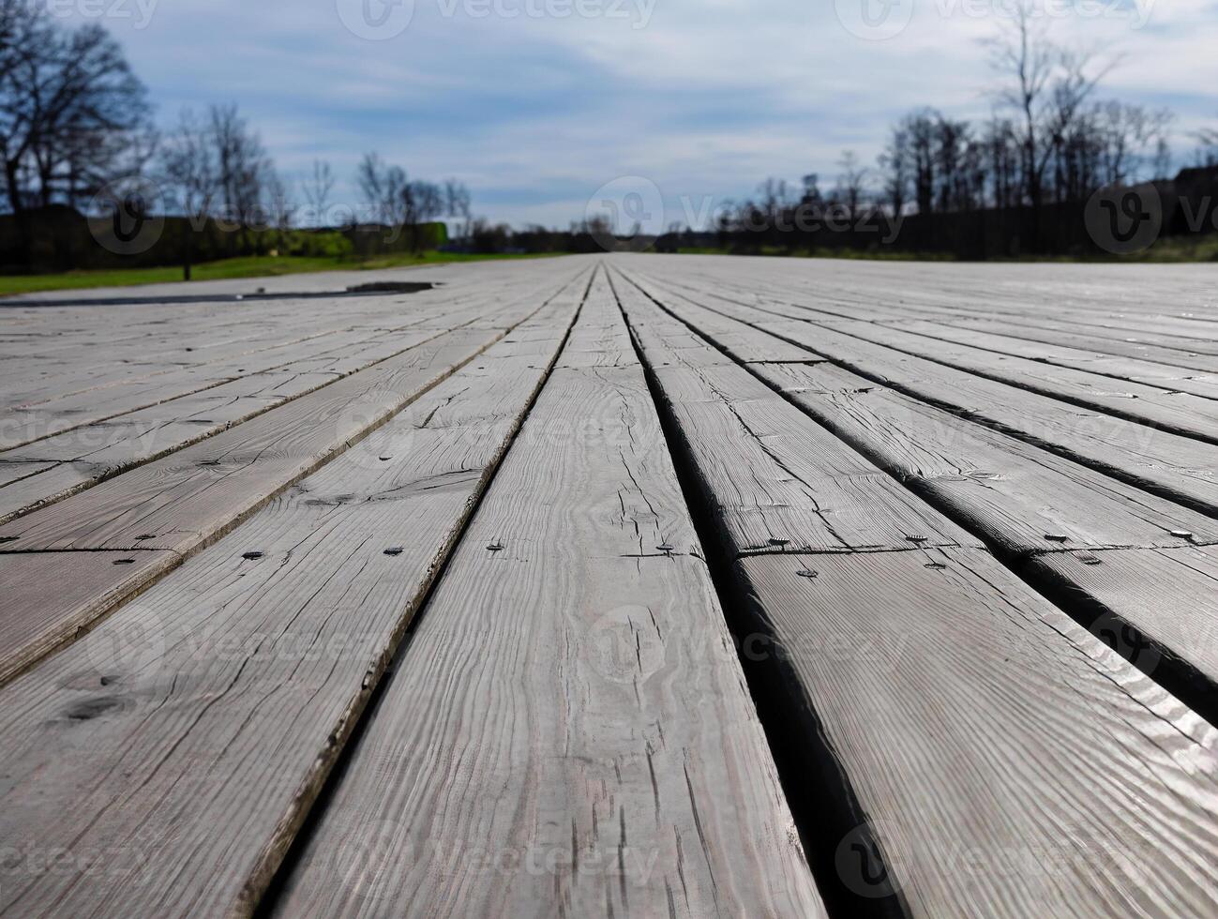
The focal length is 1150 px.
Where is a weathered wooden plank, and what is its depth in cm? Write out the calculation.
Location: (780, 459)
Opposite edges: (615, 288), (977, 544)
Apparent size = √((977 − 615)² + (544 − 288)²) = 443 px
Real size ≈ 35.0 cm
Distance = focal length × real size / apparent size = 1150 × 35.0 / 443 = 90.9 cm
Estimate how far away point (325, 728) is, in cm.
49.9
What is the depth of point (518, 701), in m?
0.528
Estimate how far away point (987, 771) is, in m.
0.474
